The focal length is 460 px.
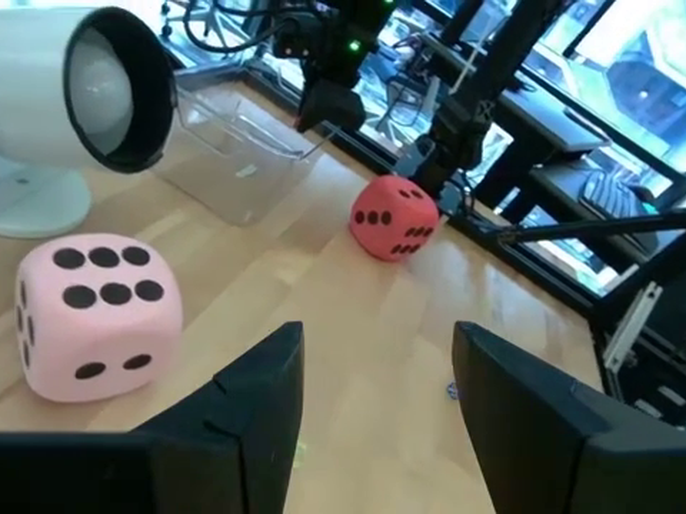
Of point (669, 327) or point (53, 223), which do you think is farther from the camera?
point (669, 327)

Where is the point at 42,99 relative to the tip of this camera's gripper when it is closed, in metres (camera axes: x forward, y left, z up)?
(0.193, 0.209, 0.126)

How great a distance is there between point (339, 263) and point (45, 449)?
1.953ft

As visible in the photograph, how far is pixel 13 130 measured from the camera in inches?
12.55

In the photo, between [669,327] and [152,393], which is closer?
[152,393]

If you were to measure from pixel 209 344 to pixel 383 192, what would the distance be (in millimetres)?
344

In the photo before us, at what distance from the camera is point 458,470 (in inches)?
18.37

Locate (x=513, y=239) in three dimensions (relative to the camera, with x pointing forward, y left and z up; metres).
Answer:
(0.931, -0.340, 0.035)

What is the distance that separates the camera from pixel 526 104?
5.078 feet

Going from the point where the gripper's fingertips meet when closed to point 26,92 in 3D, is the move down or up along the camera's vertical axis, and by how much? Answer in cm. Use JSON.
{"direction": "up", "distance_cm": 13.1}

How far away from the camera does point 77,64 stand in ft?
1.08

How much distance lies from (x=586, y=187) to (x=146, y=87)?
62.12 inches

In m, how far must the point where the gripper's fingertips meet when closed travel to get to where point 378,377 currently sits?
0.41

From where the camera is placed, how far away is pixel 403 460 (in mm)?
437

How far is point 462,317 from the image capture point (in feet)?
2.28

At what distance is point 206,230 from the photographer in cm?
53.5

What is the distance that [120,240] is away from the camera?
32.7cm

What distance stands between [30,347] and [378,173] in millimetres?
746

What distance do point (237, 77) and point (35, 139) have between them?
0.66 metres

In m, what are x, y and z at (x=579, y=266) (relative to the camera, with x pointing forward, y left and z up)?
(1.116, -0.566, -0.023)

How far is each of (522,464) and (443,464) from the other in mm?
429

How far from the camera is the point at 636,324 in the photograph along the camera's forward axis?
89.0 centimetres

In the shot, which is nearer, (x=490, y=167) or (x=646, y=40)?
(x=490, y=167)

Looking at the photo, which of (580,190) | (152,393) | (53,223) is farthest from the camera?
(580,190)

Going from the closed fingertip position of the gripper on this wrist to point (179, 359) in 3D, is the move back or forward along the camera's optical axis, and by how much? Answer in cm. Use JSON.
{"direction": "forward", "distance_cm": 28.1}

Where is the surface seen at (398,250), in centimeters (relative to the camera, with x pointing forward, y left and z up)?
(68.4, -8.0, 0.9)

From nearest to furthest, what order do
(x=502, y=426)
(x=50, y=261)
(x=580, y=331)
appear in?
(x=502, y=426) → (x=50, y=261) → (x=580, y=331)
